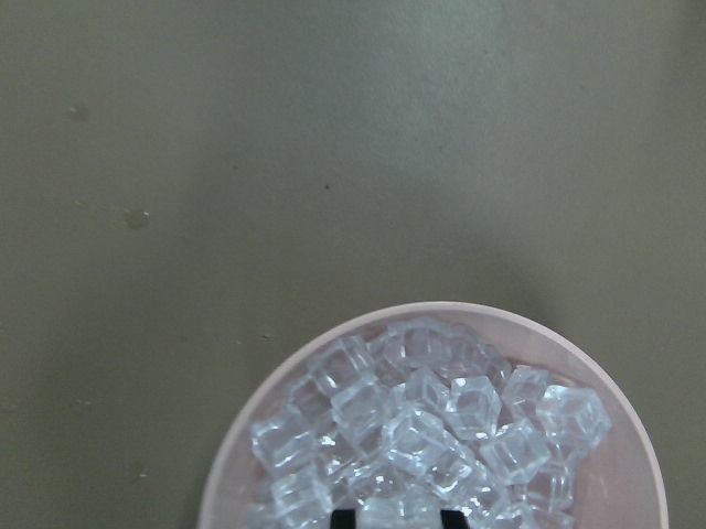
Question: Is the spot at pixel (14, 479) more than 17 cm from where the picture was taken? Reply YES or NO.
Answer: YES

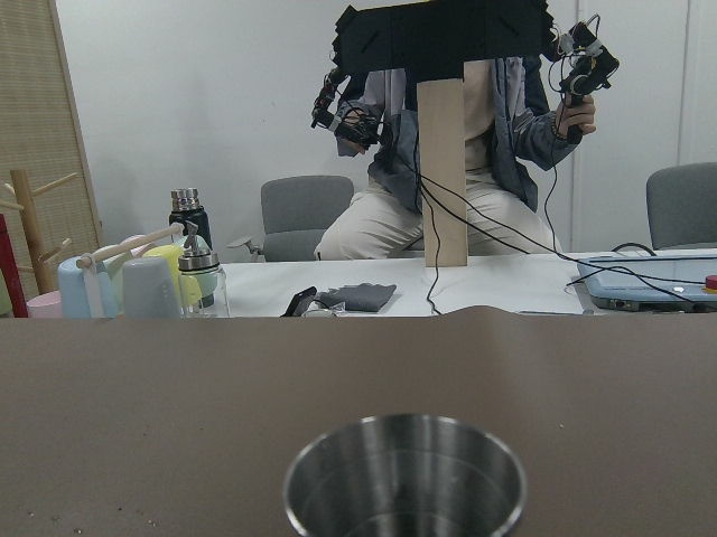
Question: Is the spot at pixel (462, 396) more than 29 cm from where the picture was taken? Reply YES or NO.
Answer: YES

